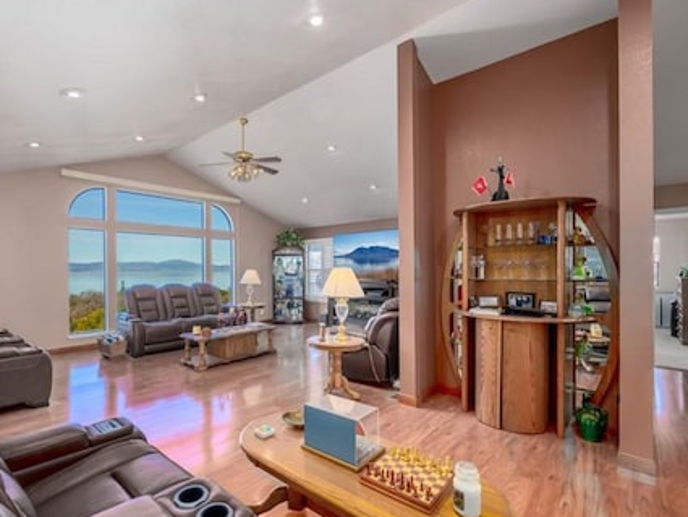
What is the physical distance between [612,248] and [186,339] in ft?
15.8

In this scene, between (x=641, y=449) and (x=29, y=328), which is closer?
(x=641, y=449)

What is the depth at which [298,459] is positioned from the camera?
177cm

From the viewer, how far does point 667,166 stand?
5.13 metres

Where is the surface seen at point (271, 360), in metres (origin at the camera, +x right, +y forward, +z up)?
(-1.12, 5.63, -1.52)

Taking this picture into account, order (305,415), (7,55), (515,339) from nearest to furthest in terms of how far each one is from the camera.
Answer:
(305,415)
(7,55)
(515,339)

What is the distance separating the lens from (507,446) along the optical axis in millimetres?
3052

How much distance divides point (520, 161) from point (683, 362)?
416cm

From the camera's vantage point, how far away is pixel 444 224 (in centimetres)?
436

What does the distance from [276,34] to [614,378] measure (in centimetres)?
377

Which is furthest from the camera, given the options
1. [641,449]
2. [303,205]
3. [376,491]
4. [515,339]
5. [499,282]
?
[303,205]

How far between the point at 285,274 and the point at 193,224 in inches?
106

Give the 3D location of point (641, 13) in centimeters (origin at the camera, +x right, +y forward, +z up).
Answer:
(184, 281, 153)

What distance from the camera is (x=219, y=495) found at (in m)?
1.30

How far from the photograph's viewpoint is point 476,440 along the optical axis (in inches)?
123

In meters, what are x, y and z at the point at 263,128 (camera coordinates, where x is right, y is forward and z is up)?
(-1.35, 6.22, 2.05)

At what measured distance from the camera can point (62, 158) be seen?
5.19 m

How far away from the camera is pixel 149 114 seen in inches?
159

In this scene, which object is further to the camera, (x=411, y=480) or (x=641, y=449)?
(x=641, y=449)

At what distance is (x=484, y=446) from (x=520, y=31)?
3479 millimetres

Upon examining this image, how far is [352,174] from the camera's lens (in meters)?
7.30

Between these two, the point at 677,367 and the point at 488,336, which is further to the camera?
the point at 677,367

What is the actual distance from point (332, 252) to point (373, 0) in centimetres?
724
